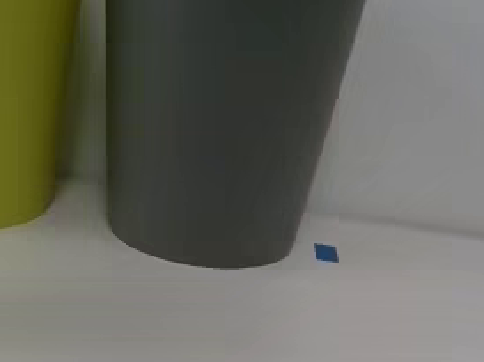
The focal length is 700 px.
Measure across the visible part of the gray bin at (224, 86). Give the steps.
Actual size ≈ 16.4 cm
Opposite edges: (108, 84), (329, 115)
Size in pixels = √((329 − 108)² + (115 − 84)²) = 223 px
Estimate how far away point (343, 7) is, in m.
0.47
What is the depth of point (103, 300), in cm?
45.3
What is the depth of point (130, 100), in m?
0.49
